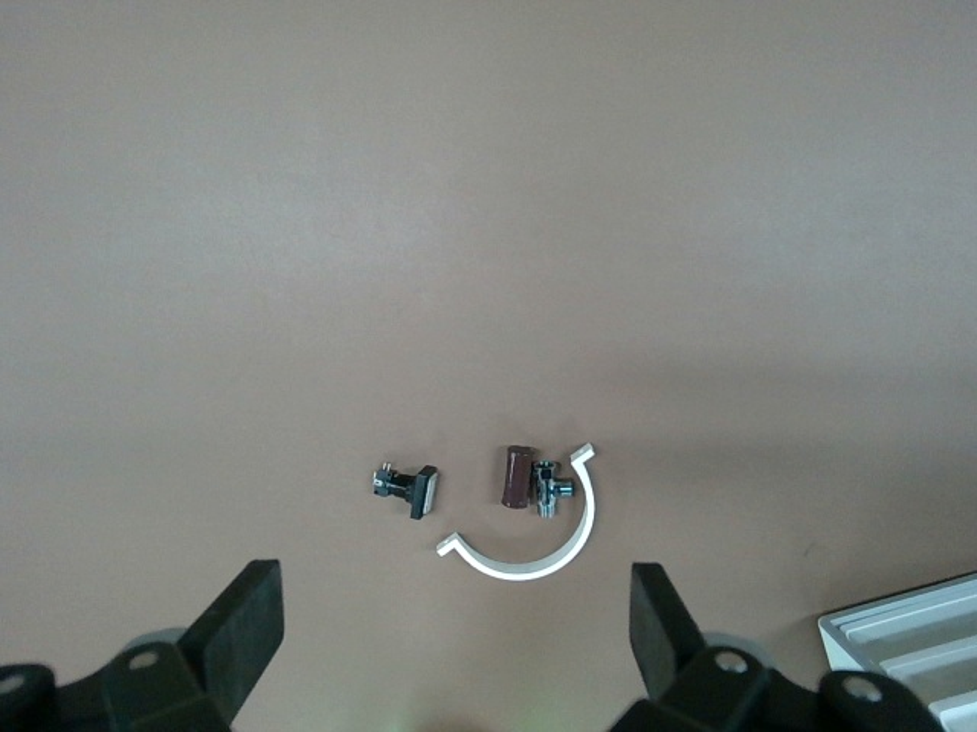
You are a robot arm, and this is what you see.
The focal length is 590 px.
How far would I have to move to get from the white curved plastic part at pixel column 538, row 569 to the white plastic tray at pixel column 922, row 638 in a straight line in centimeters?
About 41.4 cm

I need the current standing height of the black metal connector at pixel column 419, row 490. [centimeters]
About 2.9 cm

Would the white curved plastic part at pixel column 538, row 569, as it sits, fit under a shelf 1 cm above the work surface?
No

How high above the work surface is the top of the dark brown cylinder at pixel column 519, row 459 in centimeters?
About 2.6 cm

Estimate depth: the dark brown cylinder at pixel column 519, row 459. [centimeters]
About 60.8 cm

